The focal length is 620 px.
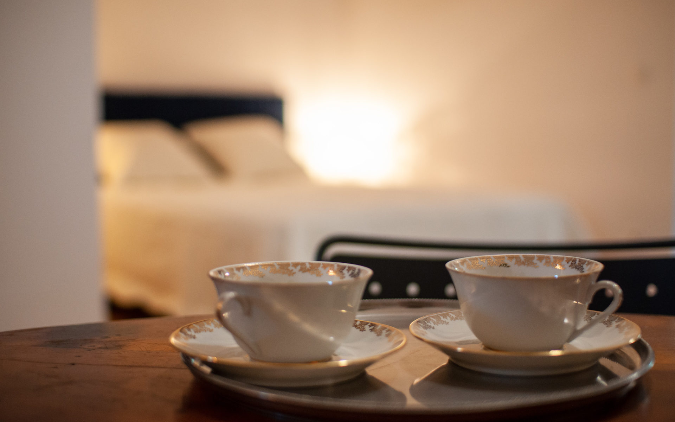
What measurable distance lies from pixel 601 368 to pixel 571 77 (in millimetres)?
3301

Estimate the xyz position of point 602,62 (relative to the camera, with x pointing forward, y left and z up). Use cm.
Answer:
(336, -144, 80)

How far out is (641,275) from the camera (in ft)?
3.48

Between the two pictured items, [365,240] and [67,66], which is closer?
[365,240]

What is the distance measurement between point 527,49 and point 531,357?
3.55 metres

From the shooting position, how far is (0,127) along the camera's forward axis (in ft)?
5.46

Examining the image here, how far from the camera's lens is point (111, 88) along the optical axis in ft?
12.6

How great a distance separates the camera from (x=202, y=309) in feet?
7.70

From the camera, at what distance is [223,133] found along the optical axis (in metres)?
3.88

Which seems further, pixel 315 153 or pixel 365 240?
pixel 315 153

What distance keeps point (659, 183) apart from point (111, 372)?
3195 mm

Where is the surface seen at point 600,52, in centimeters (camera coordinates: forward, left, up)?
(336, -143, 86)

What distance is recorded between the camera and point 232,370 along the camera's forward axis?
48 centimetres

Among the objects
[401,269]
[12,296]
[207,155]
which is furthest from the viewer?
[207,155]

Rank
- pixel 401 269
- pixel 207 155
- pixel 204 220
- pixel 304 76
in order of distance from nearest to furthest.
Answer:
pixel 401 269 → pixel 204 220 → pixel 207 155 → pixel 304 76

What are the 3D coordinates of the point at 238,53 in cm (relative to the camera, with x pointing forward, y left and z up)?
(440, 70, 112)

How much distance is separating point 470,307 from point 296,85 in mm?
4326

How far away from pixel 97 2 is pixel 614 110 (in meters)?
2.97

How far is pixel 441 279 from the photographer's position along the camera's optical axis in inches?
44.2

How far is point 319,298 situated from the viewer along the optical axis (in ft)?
1.54

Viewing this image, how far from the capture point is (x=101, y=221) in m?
1.90

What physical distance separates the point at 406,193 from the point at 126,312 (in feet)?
4.95
